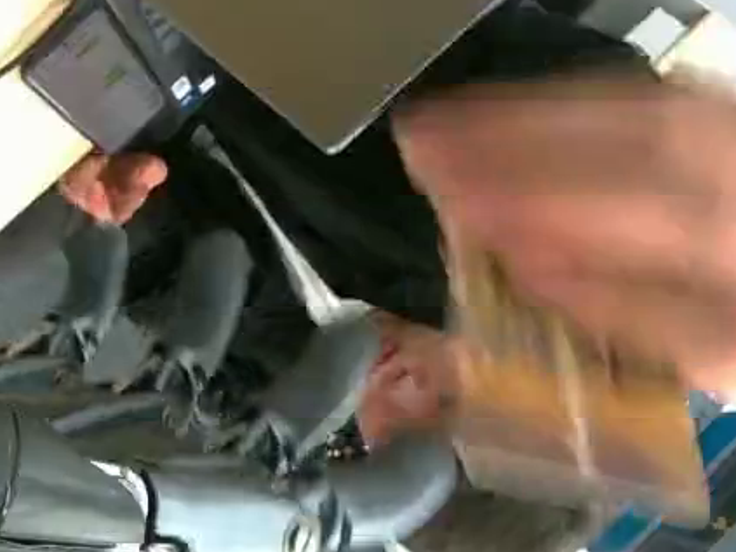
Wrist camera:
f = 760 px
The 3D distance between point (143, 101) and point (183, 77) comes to 4.4 cm.
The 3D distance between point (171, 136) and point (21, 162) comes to 16.3 cm.
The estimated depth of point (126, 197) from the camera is 66.2 cm.
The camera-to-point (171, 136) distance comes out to 70.5 cm.
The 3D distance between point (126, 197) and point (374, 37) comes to 37.3 cm.
